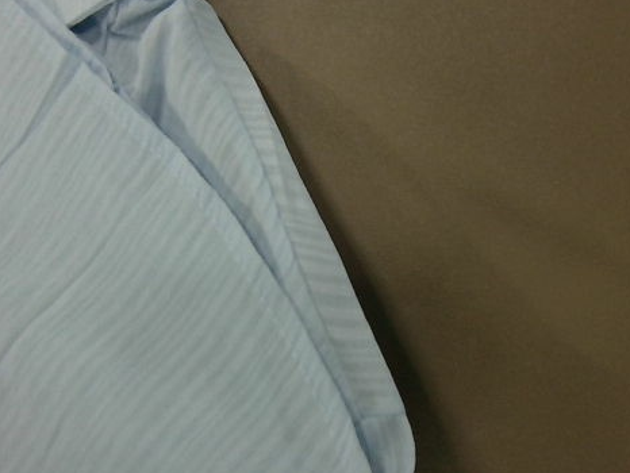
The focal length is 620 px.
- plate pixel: not found
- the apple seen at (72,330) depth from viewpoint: not in this picture
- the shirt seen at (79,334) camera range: 22 centimeters
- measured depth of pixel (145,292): 22 centimeters
